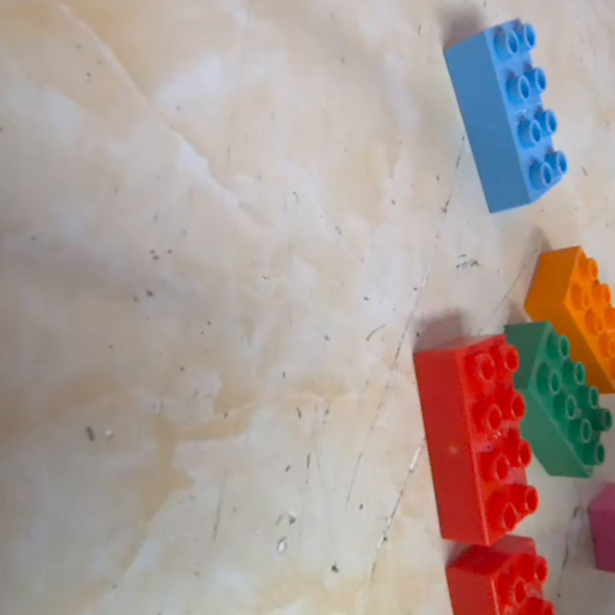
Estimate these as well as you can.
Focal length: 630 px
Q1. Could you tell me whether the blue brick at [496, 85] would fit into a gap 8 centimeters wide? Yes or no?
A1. Yes.

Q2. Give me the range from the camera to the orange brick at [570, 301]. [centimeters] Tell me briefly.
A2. Depth: 26.6 centimeters.

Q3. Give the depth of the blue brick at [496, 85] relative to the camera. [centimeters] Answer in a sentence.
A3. The blue brick at [496, 85] sits about 23.6 centimeters away.

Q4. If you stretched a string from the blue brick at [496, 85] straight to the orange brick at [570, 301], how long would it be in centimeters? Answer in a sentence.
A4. They're about 9.0 centimeters apart.

